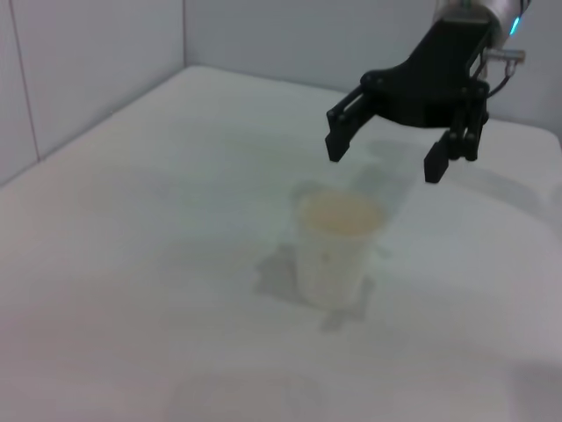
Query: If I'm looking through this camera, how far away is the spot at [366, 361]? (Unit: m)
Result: 0.401 metres.
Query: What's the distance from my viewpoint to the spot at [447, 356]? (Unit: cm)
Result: 41.3 centimetres.
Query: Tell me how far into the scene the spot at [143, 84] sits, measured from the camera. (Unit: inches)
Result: 30.9 inches.
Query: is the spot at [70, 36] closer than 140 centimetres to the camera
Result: Yes.
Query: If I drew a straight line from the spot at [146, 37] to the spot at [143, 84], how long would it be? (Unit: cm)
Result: 6.6 centimetres.
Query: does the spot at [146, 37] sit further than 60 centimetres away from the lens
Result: Yes.
